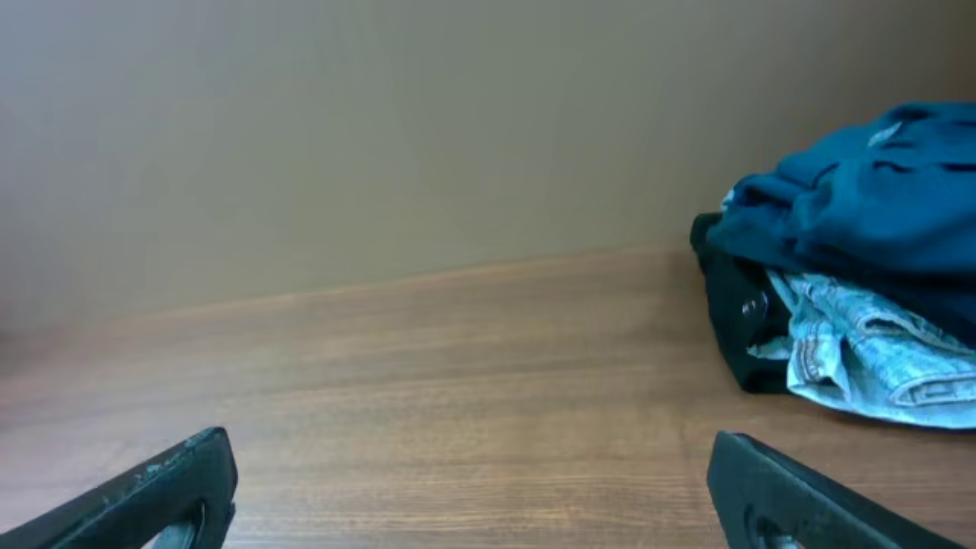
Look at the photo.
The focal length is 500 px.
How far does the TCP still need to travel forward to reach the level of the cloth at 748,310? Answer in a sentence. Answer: Counting only the direction the gripper points, the cloth at 748,310 is ahead of the jaw tips by 0.258 m.
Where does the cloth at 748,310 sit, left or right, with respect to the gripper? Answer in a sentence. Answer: Relative to my fingers, the cloth at 748,310 is on my right.
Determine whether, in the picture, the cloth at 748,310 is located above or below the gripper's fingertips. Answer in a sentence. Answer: The cloth at 748,310 appears above the gripper's fingertips in the picture.
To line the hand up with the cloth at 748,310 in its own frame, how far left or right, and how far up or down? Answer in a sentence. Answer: It's 0.199 m to the right and 0.110 m down in the gripper's frame.
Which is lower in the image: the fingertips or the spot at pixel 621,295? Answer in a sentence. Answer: In the image, the fingertips appear lower than the spot at pixel 621,295.
